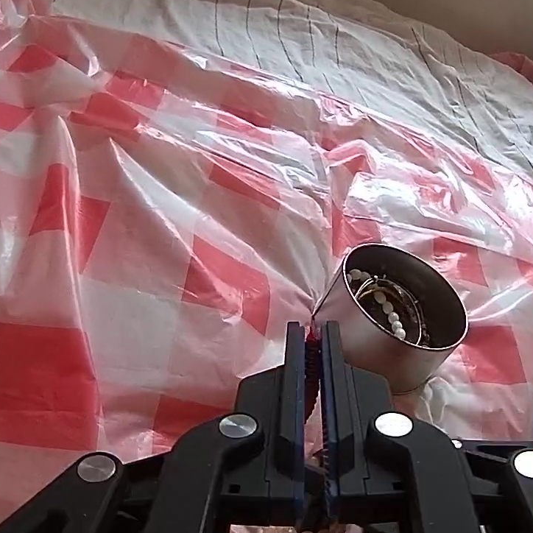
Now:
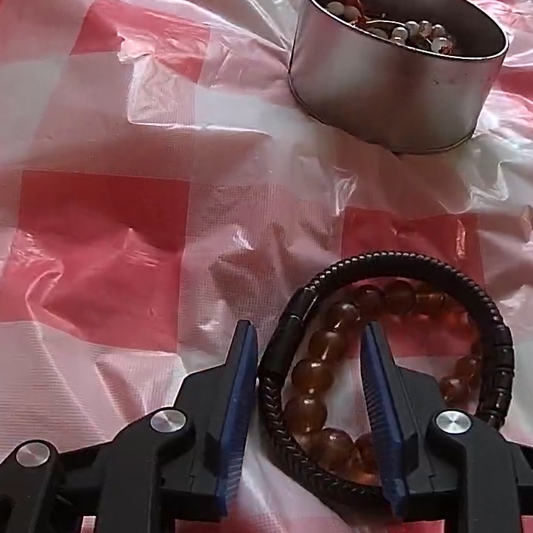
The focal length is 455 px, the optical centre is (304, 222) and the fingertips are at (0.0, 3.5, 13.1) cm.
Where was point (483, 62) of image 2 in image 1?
[448, 349]
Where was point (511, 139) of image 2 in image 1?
[454, 384]
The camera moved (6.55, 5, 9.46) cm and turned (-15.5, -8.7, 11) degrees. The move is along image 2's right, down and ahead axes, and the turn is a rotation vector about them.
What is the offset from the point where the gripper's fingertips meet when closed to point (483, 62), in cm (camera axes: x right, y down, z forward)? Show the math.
In image 1: (448, 349)
Lens distortion: too large to triangulate
Depth by eye ≈ 16.6 cm
Right of the camera ≈ 7.2 cm
Down from the camera ≈ -6.5 cm
Offset = (right, down, depth) - fingertips = (7.2, -6.5, 16.6) - (0.0, 3.5, 13.1) = (7.2, -10.0, 3.5) cm
Is that point where the fingertips would close? no
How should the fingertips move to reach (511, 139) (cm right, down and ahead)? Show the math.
In image 1: (454, 384)
Lens distortion: too large to triangulate
Depth by eye ≈ 20.6 cm
Right of the camera ≈ 10.2 cm
Down from the camera ≈ -4.1 cm
Offset = (right, down, depth) - fingertips = (10.2, -4.1, 20.6) - (0.0, 3.5, 13.1) = (10.2, -7.6, 7.5) cm
Is that point where the fingertips would close? no
